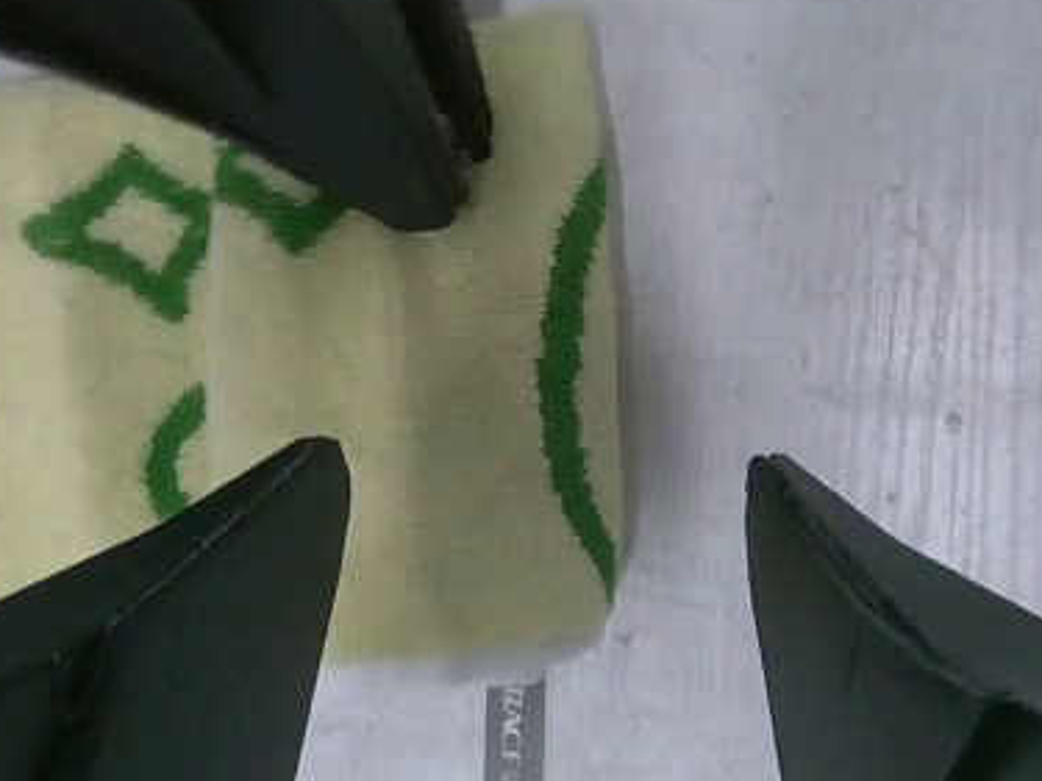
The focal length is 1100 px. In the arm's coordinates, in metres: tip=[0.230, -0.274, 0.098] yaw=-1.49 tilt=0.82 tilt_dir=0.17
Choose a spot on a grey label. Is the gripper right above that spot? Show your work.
Grey label: at (512, 710)
Where the gripper would land: (586, 415)
Gap right in the picture ~ -0.019 m
Gap up in the picture ~ -0.070 m
Picture right, in the arm's axes = (cos(yaw), sin(yaw)) = (cos(-1.49), sin(-1.49)) = (0.081, -0.997)
Picture up, in the arm's axes = (-sin(yaw), cos(yaw)) = (0.997, 0.081)
Move = gap right * picture right + gap up * picture up = -0.019 * (0.081, -0.997) + (-0.070) * (0.997, 0.081) = (-0.071, 0.013) m
New position = tip + move = (0.230, -0.274) + (-0.071, 0.013) = (0.159, -0.261) m
Length of the move = sqrt((-0.071)**2 + 0.013**2) = 0.072 m
Lined up (within 0.02 m)? 0.072 >= 0.02, so no
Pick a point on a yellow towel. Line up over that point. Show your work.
Yellow towel: at (12, 315)
Where the gripper would land: (586, 415)
Gap right in the picture ~ -0.130 m
Gap up in the picture ~ 0.017 m
Picture right, in the arm's axes = (cos(yaw), sin(yaw)) = (cos(-1.49), sin(-1.49)) = (0.081, -0.997)
Picture up, in the arm's axes = (-sin(yaw), cos(yaw)) = (0.997, 0.081)
Move = gap right * picture right + gap up * picture up = -0.130 * (0.081, -0.997) + 0.017 * (0.997, 0.081) = (0.006, 0.131) m
New position = tip + move = (0.230, -0.274) + (0.006, 0.131) = (0.236, -0.143) m
Length of the move = sqrt(0.006**2 + 0.131**2) = 0.131 m
Lined up before moving (within 0.02 m)? 0.131 >= 0.02, so no
